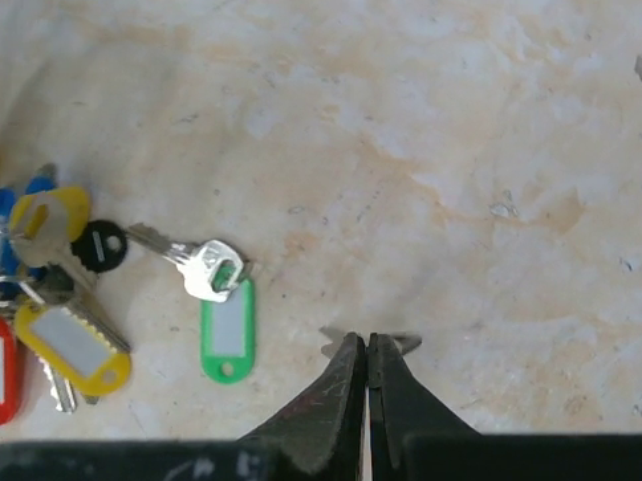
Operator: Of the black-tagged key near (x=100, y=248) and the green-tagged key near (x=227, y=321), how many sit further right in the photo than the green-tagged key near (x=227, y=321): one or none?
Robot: none
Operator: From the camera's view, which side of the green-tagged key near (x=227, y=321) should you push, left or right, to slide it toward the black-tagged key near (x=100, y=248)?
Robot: right
